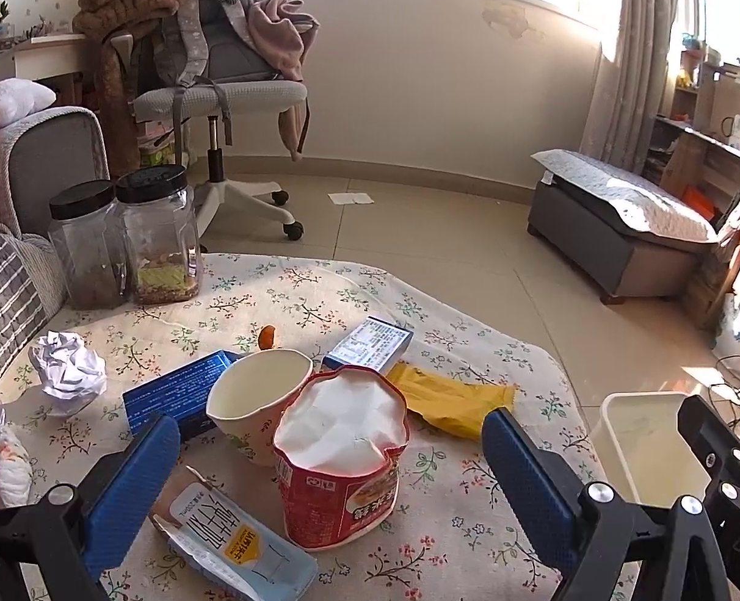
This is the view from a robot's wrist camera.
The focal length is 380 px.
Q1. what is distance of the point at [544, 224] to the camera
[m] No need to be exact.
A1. 1.37

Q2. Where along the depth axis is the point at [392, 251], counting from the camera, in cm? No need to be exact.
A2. 119

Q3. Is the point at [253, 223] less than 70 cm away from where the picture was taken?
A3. No.

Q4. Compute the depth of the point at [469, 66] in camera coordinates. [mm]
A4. 1468

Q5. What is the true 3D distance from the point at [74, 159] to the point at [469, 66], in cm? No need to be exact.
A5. 165

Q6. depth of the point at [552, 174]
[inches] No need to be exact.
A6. 51

